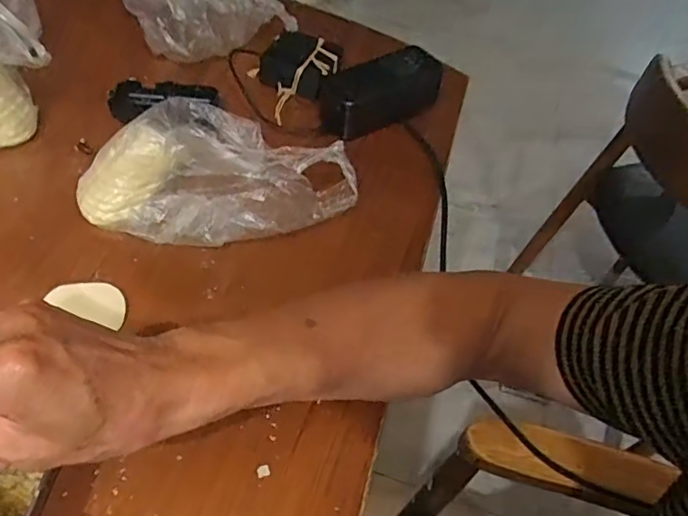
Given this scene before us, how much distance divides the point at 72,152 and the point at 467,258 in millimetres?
1550

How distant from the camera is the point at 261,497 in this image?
0.338m

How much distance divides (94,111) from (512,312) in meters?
0.455

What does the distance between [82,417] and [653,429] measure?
11.74 inches

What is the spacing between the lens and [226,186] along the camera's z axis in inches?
19.62

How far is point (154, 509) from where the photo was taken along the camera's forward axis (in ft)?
1.059

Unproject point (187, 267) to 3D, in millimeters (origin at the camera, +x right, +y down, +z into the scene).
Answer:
(-133, 8, 453)

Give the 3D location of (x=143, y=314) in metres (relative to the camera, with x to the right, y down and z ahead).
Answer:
(-0.157, 0.044, 0.414)

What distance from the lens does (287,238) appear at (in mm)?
484

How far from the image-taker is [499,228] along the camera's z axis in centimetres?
193.2

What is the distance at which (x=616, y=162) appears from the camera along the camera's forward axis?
4.616ft

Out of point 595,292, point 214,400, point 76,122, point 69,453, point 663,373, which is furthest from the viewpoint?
point 76,122

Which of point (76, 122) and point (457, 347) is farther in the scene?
point (76, 122)

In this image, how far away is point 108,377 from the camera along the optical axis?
24.4 cm

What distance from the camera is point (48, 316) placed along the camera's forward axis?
0.242 meters

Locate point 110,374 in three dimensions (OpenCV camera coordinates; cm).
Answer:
(-10.9, 5.4, 24.5)

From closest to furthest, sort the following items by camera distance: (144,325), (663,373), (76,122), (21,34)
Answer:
(663,373), (144,325), (21,34), (76,122)

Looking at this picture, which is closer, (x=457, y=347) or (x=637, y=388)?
(x=637, y=388)

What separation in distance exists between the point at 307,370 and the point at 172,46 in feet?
1.529

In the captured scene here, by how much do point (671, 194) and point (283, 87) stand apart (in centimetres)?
94.6

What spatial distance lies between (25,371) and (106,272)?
0.230m

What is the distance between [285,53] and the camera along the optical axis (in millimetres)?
639

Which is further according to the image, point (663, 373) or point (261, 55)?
point (261, 55)
